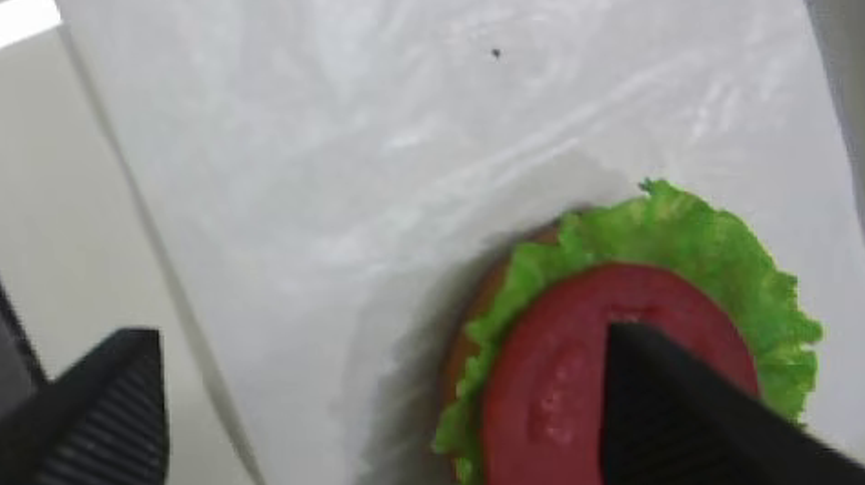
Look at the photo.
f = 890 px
jaw tips to the tomato slice located at (542, 396) forward along the gripper's pointing direction (m): 0.068
the tomato slice located at (542, 396) left or right of hand: right
up-down alignment to the tomato slice located at (542, 396), tool frame (m; positive means down): 0.049
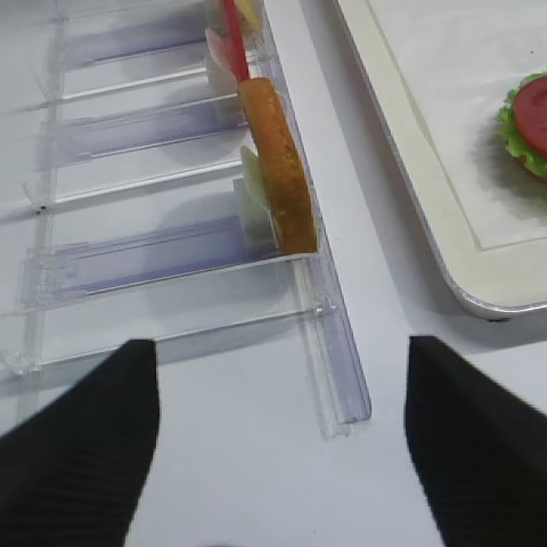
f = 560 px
jaw tips to the red strip located at (239, 67) forward along the gripper's pointing direction (m): 0.263
the red strip located at (239, 67) left or right of hand: left
up-down alignment to the red strip located at (239, 67), tool frame (m; positive means down): -0.047
